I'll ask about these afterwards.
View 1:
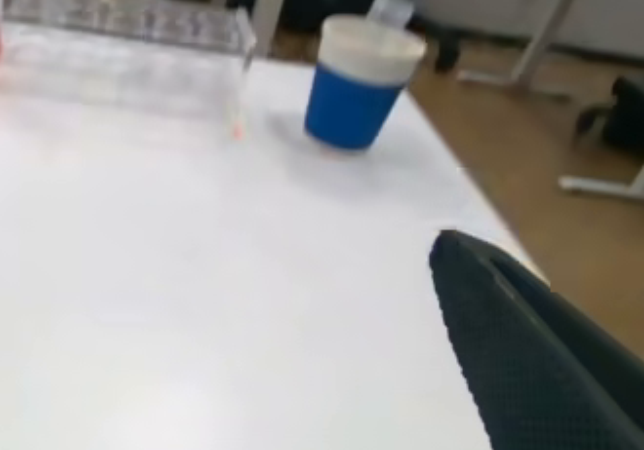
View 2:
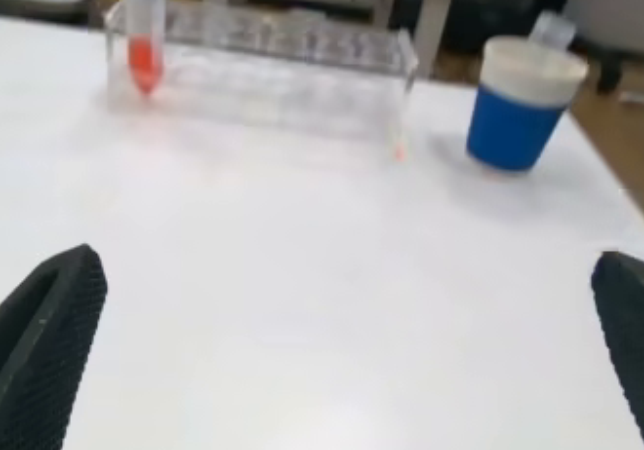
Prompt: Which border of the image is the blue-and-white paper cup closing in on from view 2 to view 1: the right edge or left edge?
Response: left edge

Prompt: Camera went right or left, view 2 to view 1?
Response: right

